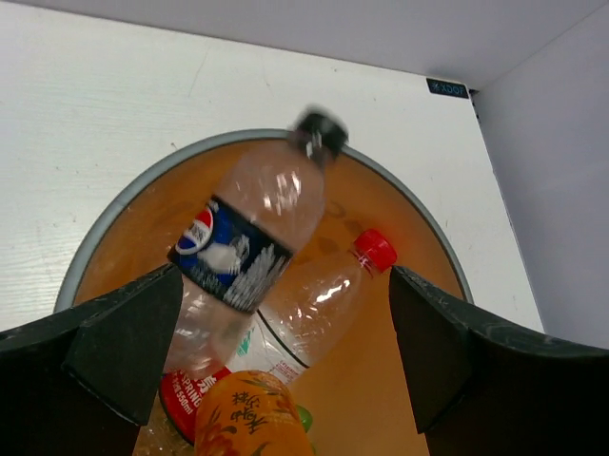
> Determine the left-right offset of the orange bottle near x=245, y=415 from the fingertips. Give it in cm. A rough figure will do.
2 centimetres left.
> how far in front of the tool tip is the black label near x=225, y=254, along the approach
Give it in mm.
35 millimetres.
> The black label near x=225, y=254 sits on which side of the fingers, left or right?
Left.
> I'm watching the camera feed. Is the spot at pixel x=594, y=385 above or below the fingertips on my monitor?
Below.
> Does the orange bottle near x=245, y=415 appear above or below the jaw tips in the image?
Below.
